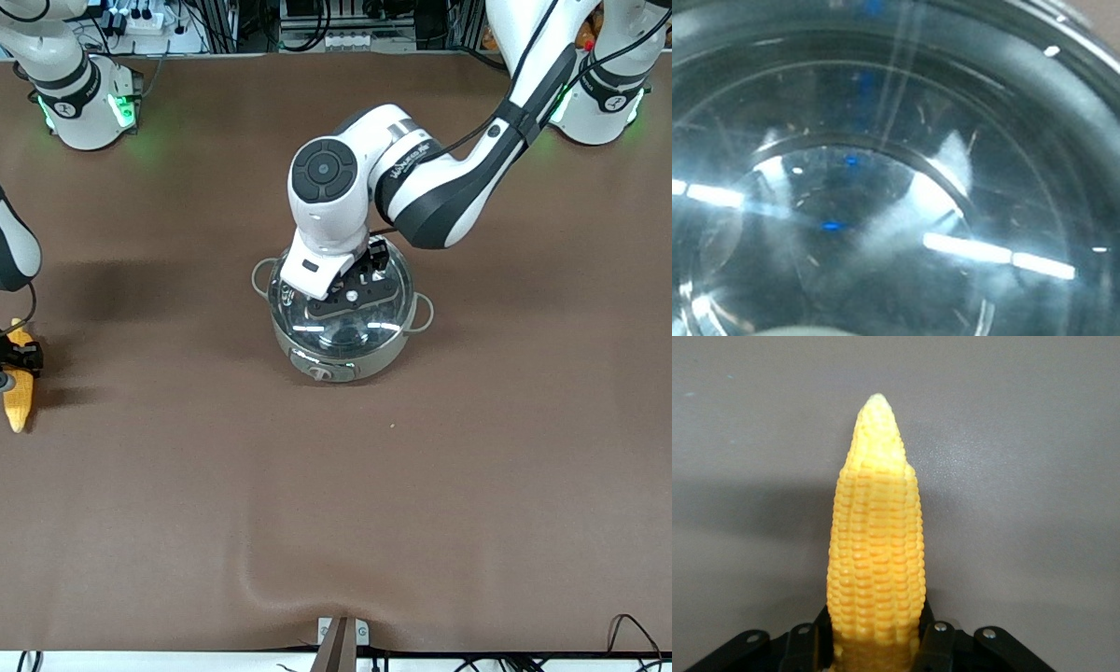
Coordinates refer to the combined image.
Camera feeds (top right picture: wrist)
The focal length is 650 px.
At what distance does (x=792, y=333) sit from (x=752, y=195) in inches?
3.45

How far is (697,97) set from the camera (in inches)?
7.55

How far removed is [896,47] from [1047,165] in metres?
0.059

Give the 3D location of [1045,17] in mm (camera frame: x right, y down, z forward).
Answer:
(36, -36, 166)

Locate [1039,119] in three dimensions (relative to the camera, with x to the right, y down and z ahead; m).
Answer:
(0.039, -0.013, 0.186)

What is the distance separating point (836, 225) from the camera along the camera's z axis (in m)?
0.229

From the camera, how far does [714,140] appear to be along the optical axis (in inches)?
8.08

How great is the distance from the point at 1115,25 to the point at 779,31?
0.181 m

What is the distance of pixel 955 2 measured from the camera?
166 mm

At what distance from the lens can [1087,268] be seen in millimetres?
204

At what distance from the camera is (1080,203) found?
0.646 ft

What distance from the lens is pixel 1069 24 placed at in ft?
0.554

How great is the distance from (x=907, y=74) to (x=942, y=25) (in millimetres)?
27

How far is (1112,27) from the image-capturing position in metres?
0.298

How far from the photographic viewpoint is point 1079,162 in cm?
18.7

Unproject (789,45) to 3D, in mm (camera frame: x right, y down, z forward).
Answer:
(-29, -33, 177)
